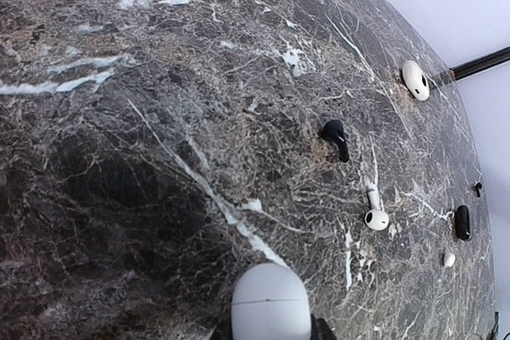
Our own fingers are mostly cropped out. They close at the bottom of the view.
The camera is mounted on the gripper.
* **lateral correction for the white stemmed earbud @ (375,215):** Right
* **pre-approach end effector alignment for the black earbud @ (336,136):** Right: 4.3cm; up: 3.6cm
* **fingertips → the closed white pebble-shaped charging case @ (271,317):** 1.1cm
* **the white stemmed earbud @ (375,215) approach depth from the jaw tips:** 10.9cm
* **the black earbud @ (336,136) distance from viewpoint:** 18.6cm
